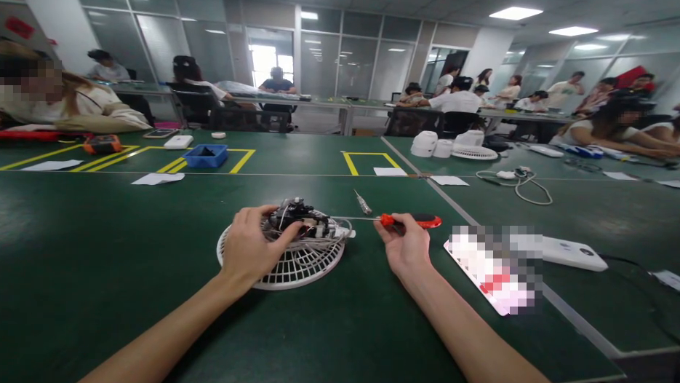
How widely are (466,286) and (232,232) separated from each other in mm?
389

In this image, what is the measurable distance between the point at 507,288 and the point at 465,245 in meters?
0.098

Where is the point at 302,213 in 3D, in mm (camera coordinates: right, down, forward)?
(-59, 47, 375)

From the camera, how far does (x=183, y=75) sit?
2.218m

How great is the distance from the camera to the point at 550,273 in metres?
0.407

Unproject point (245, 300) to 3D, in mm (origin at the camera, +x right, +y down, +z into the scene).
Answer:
(-131, 201, 345)

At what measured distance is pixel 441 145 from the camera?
99.3 cm

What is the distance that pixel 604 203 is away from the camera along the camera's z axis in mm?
701

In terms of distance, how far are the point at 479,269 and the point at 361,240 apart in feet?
0.677

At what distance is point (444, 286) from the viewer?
30.3cm

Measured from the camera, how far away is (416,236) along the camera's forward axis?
1.120 ft

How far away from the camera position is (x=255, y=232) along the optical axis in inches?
12.82

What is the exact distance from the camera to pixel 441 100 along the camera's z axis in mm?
2584

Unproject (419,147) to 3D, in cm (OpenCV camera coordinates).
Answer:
(36.0, -26.4, 100.2)

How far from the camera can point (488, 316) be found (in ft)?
1.151

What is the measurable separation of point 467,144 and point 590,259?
742mm

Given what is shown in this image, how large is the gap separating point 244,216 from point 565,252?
57.5 cm
